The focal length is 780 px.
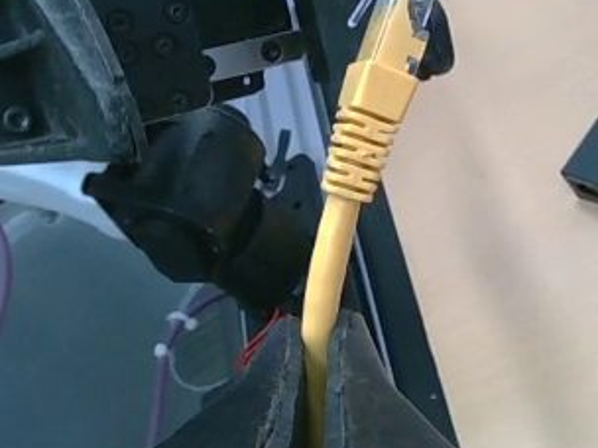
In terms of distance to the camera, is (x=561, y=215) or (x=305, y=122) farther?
(x=305, y=122)

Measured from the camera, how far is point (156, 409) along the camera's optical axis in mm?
508

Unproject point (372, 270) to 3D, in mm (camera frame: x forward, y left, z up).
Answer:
(471, -45, -28)

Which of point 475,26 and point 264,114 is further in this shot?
point 264,114

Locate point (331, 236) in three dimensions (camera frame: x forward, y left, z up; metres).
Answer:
(0.127, -0.005, -0.002)

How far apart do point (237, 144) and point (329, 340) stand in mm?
298

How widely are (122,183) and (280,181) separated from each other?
17.5 centimetres

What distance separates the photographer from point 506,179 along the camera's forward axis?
0.441 meters

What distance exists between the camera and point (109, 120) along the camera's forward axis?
13.1 cm

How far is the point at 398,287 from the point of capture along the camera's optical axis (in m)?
0.451

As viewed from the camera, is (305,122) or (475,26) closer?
(475,26)

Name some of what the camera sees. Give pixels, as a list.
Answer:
- yellow cable (331, 246)

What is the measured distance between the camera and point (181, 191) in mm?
395

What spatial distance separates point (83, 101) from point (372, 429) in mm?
84

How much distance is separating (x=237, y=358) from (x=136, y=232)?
12.9 cm

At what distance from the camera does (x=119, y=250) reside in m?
0.665

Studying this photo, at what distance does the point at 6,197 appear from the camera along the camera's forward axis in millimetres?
470

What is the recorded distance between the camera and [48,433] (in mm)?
586
